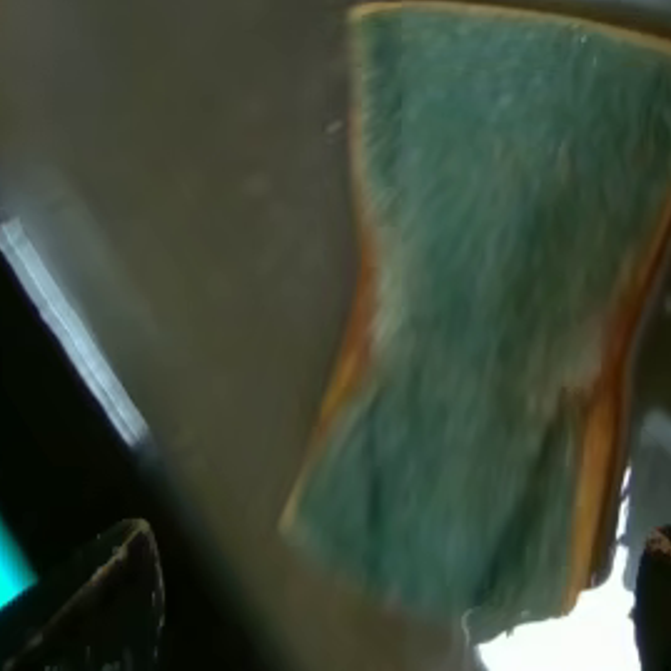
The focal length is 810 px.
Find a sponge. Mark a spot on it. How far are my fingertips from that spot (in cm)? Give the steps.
Where the fingertips would meet: pixel (392, 570), depth ≈ 9.5 cm
Sponge: pixel (515, 375), depth ≈ 12.5 cm
Forward = object depth - fingertip depth = 12.5 - 9.5 = 3.0 cm
Right of the fingertips ≈ 1.9 cm
Down from the fingertips ≈ -1.9 cm
Distance = sqrt(forward^2 + right^2 + down^2) = sqrt(3.0^2 + 1.9^2 + (-1.9)^2) = 4.0 cm
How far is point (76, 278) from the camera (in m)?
0.162
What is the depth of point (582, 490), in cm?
12.7
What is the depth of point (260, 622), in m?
0.168
